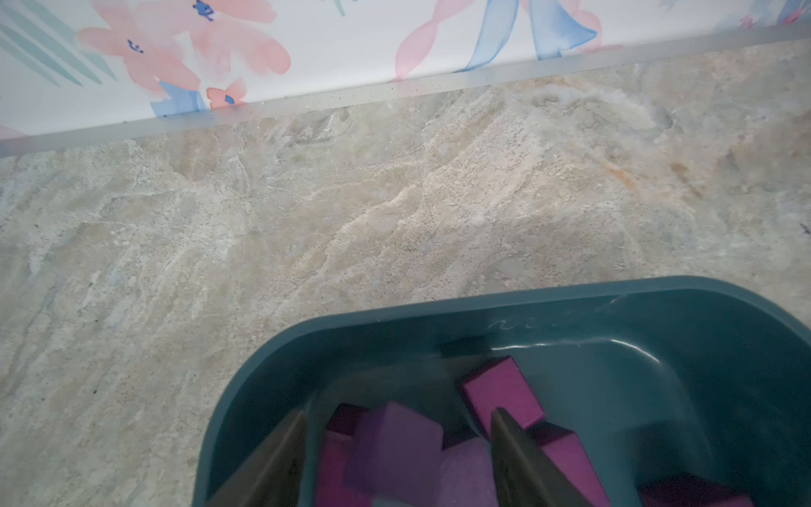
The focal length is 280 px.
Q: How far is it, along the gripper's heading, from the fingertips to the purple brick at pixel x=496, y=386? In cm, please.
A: ~3 cm.
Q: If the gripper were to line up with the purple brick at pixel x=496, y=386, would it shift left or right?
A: Right.
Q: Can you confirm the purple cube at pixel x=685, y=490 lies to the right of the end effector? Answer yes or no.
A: Yes.
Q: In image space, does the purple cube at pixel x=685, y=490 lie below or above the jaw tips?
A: Below.
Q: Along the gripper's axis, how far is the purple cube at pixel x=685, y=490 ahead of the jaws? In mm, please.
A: ~10 mm.
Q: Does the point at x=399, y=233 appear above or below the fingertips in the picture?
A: Above.
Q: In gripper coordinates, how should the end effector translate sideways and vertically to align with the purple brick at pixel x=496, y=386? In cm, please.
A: Right: 5 cm and down: 3 cm.
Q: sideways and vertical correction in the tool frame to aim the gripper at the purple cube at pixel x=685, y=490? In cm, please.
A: Right: 13 cm and down: 6 cm.
